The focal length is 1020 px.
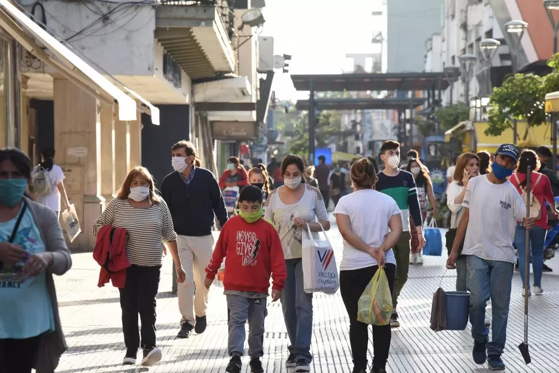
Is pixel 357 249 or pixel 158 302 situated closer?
pixel 357 249

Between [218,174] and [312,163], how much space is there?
28.7 feet

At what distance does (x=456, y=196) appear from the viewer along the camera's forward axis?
34.3 feet

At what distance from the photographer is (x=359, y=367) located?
24.0ft

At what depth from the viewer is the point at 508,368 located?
794cm

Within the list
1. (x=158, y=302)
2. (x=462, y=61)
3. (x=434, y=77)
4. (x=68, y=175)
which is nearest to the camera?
(x=158, y=302)

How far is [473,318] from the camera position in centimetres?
799

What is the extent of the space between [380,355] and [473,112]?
29.0 meters

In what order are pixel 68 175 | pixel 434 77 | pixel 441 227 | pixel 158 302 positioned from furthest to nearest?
pixel 434 77 → pixel 441 227 → pixel 68 175 → pixel 158 302

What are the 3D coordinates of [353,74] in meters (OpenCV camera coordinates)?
(3.81, -5.78, 52.34)

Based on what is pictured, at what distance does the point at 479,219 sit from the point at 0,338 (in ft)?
14.1

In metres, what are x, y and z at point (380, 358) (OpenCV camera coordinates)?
(0.72, 1.23, 7.26)

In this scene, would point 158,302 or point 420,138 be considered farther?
point 420,138

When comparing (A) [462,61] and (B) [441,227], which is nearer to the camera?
(B) [441,227]

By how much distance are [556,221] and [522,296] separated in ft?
5.47

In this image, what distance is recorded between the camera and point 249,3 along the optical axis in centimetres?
3744

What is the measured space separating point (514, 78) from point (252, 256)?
791 inches

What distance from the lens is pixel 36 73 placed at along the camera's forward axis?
17641mm

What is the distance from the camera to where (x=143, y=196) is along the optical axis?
790 cm

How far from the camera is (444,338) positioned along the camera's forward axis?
31.3ft

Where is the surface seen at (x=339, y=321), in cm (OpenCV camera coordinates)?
(62, 141, 1064)

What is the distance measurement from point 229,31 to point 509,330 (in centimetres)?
1638

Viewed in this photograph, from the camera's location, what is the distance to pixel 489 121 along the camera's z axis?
2845 cm
